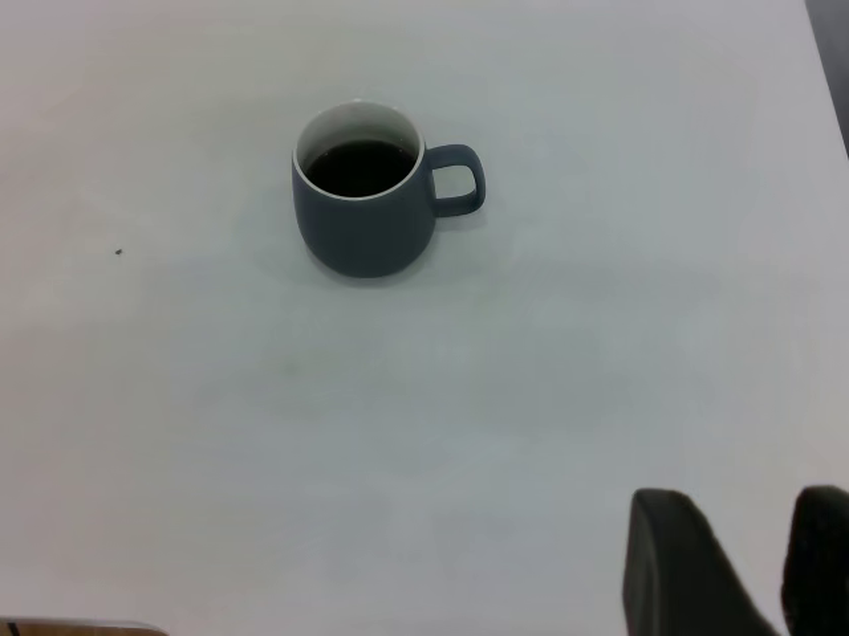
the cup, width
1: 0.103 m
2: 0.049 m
1
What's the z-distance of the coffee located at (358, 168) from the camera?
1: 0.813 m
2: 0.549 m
2
